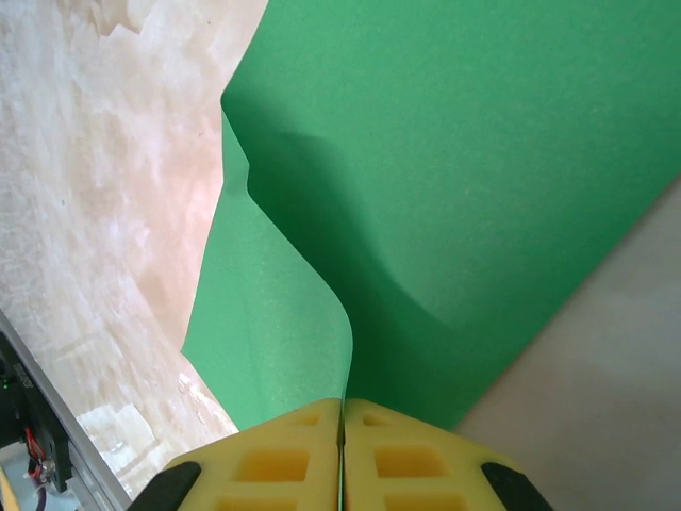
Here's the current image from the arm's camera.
Input: Determine the lateral and vertical displacement of the end effector required to align it with the green paper located at 452,157 in the tool frame.
Output: 2.1 centimeters right / 5.6 centimeters up
Input: From the fingertips, how far forward (along the gripper axis) is the green paper located at 452,157?
Output: 1.1 centimeters
